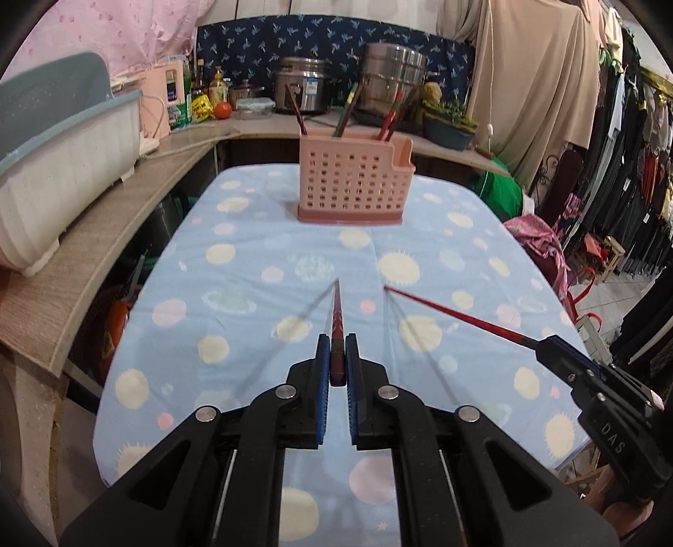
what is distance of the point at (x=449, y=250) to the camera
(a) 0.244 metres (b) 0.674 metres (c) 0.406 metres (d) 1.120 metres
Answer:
c
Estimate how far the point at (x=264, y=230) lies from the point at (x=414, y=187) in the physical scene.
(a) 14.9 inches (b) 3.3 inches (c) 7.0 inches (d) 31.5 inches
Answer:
a
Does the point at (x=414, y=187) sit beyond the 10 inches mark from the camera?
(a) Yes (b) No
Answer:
a
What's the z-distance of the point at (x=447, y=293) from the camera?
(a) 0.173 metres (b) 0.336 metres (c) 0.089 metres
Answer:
b
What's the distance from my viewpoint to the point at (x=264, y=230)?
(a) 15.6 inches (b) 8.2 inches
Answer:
a
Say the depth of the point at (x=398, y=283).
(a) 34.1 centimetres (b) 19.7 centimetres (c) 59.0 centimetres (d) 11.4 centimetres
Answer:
a
